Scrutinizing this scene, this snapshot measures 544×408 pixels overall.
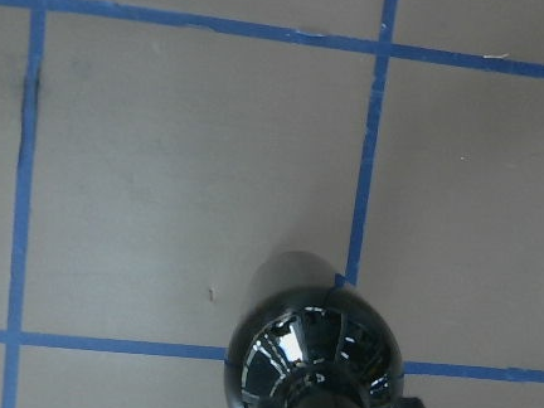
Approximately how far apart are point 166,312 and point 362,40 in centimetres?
24.5

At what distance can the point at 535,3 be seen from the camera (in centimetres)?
42.7

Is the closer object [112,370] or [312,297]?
[312,297]

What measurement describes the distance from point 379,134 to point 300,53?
0.082 meters

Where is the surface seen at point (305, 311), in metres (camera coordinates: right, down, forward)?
(0.013, 0.041, 0.221)

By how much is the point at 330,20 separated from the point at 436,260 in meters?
0.195

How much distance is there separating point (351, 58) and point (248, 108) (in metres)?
0.083

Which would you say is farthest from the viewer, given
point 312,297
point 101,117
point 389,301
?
point 389,301

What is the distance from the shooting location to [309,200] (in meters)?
0.431

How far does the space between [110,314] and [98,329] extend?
0.014 metres

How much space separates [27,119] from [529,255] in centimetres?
38.5

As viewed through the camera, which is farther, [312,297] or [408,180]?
[408,180]

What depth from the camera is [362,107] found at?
426 millimetres

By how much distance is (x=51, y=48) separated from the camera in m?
0.408

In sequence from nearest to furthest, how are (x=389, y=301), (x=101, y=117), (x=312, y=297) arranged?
1. (x=312, y=297)
2. (x=101, y=117)
3. (x=389, y=301)

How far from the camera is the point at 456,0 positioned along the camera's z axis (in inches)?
16.65

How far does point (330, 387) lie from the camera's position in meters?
0.189

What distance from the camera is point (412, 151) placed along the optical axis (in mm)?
432

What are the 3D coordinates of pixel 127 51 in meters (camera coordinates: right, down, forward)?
(-0.100, -0.106, 0.412)

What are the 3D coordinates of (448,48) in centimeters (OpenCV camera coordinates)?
(13.0, -11.4, 42.6)

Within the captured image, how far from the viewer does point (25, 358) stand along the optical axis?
16.92 inches

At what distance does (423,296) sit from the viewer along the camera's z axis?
445mm
